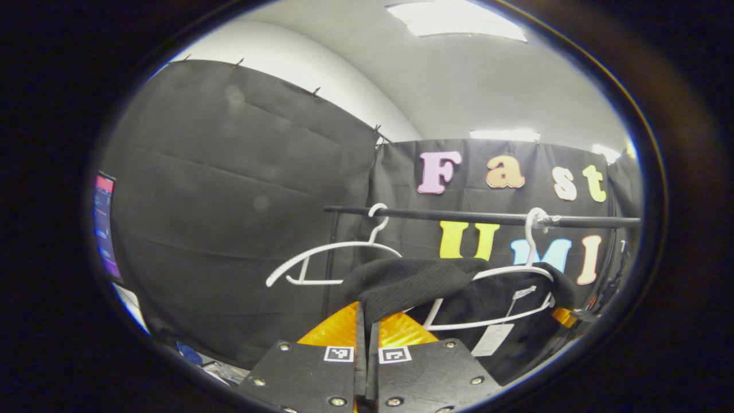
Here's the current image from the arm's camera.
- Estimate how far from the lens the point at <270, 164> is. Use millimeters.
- approximately 786 millimeters
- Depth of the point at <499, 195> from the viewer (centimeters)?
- approximately 86.6 centimeters
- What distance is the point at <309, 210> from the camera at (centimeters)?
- approximately 93.3 centimeters
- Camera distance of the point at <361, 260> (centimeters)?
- approximately 107.9 centimeters
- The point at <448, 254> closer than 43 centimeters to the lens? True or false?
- false
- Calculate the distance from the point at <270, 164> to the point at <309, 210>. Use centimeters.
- approximately 33.9 centimeters
